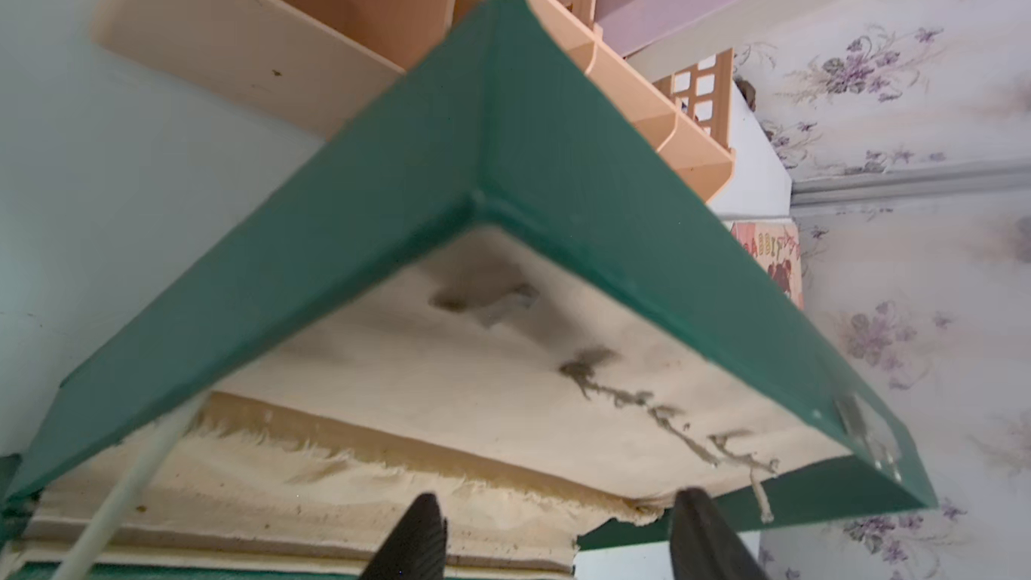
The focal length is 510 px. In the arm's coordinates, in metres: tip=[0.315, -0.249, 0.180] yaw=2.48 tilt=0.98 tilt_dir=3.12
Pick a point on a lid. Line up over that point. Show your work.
Lid: pixel (398, 218)
Going straight down, the gripper lands at: (355, 424)
Offset right in the picture ≈ -0.049 m, ignoring height (the point only appears right of the landing spot because of the viewpoint)
Offset up in the picture ≈ 0.048 m
Picture right, in the arm's axes = (cos(yaw), sin(yaw)) = (cos(2.48), sin(2.48)) = (-0.789, 0.614)
Picture up, in the arm's axes = (-sin(yaw), cos(yaw)) = (-0.614, -0.789)
Move = offset right · picture right + offset up · picture up = -0.049 · (-0.789, 0.614) + 0.048 · (-0.614, -0.789) = (0.009, -0.068) m
Target = tip + move = (0.315, -0.249) + (0.009, -0.068) = (0.324, -0.317) m
Distance to move = √(0.009² + (-0.068)²) = 0.069 m
Lined up already (within 0.02 m)? 0.069 ≥ 0.02, so no
